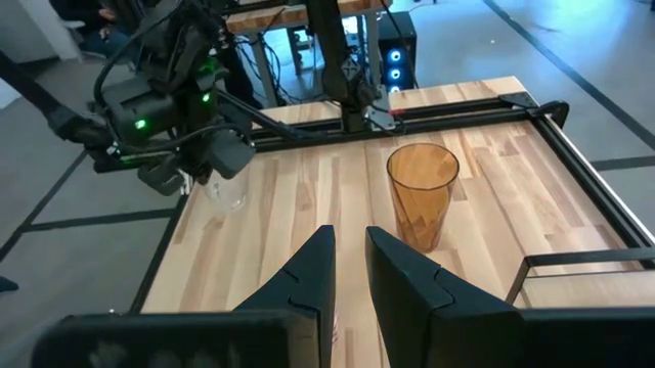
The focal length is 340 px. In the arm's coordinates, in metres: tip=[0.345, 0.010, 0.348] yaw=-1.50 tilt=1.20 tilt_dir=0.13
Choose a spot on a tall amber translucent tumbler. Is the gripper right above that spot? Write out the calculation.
Tall amber translucent tumbler: at (422, 164)
Going straight down, the gripper lands: below the picture
Error right in the picture ≈ 0.089 m
Error up in the picture ≈ 0.299 m
Picture right, in the arm's axes = (cos(yaw), sin(yaw)) = (cos(-1.50), sin(-1.50)) = (0.071, -0.997)
Picture up, in the arm's axes = (-sin(yaw), cos(yaw)) = (0.997, 0.071)
Move = error right × picture right + error up × picture up = 0.089 × (0.071, -0.997) + 0.299 × (0.997, 0.071) = (0.304, -0.068) m
New position = tip + move = (0.345, 0.010) + (0.304, -0.068) = (0.649, -0.058) m
Length of the move = √(0.304² + (-0.068)²) = 0.312 m
Lined up (within 0.02 m)? 0.312 ≥ 0.02, so no
